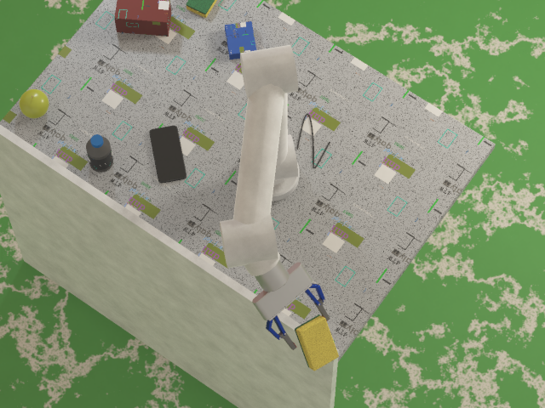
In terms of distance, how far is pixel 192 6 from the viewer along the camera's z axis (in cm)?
475.1

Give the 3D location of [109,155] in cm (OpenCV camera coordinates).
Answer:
(-39.7, -11.9, 454.0)

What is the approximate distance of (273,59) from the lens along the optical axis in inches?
160.03

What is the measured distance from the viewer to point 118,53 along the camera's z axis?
15.505 ft

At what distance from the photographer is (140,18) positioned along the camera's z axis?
15.357 ft

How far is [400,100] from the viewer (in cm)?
467.0

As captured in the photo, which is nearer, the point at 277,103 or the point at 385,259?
the point at 277,103

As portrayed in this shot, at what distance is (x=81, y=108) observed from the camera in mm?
4666

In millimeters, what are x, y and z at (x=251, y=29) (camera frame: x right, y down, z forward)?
(-53, -443, 4718)

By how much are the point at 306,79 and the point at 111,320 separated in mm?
1062

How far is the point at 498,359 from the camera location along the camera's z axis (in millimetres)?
5279

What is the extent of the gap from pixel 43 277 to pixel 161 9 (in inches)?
41.70

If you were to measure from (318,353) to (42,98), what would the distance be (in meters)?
0.986

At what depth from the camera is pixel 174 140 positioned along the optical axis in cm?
462.0

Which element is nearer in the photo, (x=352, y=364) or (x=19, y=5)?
(x=352, y=364)

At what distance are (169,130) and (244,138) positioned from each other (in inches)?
23.22

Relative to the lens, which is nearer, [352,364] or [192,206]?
[192,206]

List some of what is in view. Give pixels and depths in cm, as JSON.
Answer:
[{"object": "box", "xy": [239, 38], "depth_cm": 470.8}]
